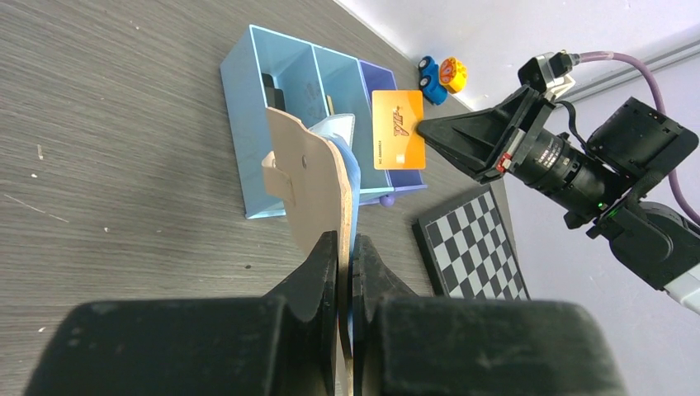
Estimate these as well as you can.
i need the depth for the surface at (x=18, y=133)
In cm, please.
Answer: 23.9 centimeters
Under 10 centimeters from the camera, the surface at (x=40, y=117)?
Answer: No
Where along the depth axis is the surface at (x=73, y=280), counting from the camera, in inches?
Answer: 9.4 inches
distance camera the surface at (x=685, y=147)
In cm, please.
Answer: 30.5 centimeters
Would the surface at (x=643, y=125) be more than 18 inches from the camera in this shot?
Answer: No
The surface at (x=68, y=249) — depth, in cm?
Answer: 24.2 centimeters
